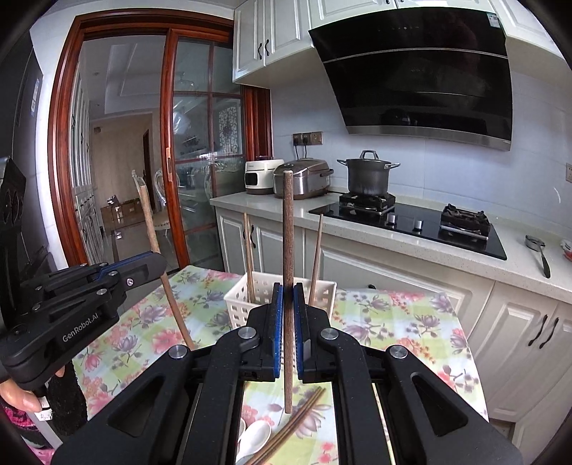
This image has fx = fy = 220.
Q1. From this vantage point, how far off is the point at (369,107)? Tell me briefly.
A1. The point at (369,107) appears at a camera distance of 912 mm.

Q2. From this vantage point, how far off is the point at (361,249)? Tell me briefly.
A2. The point at (361,249) appears at a camera distance of 738 mm.

Q3. From this vantage point, how far off is the point at (146,171)? Tell me briefly.
A3. The point at (146,171) appears at a camera distance of 4788 mm.

Q4. From this vantage point, how far off is the point at (414,274)? Tell me briefly.
A4. The point at (414,274) appears at a camera distance of 621 mm.

Q5. From this vantage point, how far off is the point at (137,209)? Tell me briefly.
A5. The point at (137,209) appears at a camera distance of 4752 mm.

